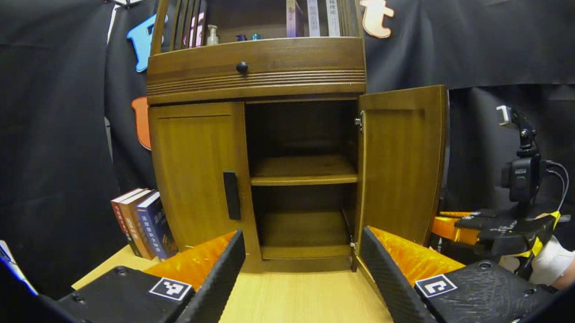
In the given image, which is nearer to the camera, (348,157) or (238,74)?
(238,74)

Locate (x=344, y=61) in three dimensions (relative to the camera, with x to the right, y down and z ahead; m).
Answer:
(0.121, -0.239, 0.440)

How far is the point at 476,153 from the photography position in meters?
0.72

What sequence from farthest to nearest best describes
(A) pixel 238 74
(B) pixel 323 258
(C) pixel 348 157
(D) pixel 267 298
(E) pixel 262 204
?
(E) pixel 262 204
(C) pixel 348 157
(B) pixel 323 258
(D) pixel 267 298
(A) pixel 238 74

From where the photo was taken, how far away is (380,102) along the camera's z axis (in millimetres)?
384

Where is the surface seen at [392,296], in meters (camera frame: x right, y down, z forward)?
(0.047, 0.076, 0.085)

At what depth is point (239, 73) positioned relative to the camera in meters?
0.47

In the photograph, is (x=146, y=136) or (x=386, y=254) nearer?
(x=386, y=254)

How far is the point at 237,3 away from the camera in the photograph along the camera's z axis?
707mm

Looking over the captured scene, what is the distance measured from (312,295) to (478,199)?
0.77m

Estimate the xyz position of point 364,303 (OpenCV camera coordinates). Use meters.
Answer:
(0.181, 0.422, 0.467)

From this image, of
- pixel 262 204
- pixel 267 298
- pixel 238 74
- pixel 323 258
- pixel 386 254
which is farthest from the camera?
pixel 262 204

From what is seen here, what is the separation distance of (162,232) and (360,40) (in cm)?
83.1

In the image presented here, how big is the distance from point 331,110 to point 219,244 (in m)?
0.77

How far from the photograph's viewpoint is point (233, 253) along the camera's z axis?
0.13m

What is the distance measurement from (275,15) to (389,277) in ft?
3.15

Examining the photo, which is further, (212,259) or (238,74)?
(238,74)

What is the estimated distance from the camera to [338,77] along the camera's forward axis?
0.45m

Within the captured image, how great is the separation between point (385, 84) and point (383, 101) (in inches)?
27.41

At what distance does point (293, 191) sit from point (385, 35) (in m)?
0.93

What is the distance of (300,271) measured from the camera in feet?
2.14

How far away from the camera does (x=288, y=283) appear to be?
0.59m

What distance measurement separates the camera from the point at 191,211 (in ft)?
1.88
